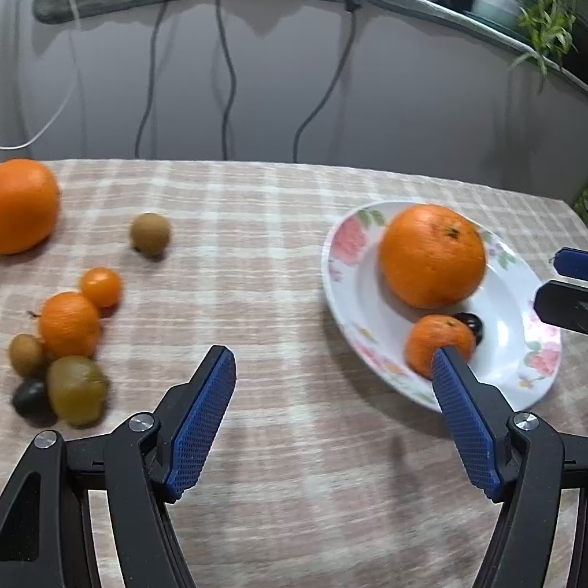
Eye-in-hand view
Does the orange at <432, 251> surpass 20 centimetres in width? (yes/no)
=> no
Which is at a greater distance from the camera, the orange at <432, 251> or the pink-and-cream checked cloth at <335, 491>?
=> the orange
